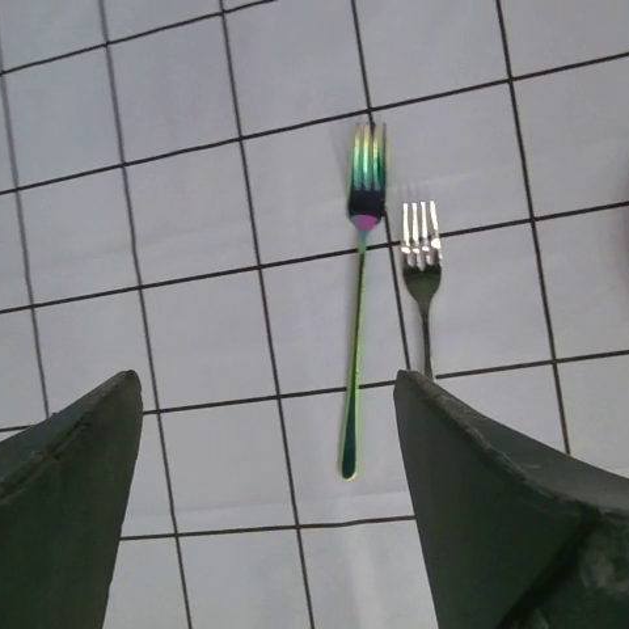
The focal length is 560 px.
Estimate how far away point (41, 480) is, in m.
0.085
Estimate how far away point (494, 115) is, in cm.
32.9
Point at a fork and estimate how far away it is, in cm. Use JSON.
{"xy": [370, 140], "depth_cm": 34.2}
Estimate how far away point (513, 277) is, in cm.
32.8
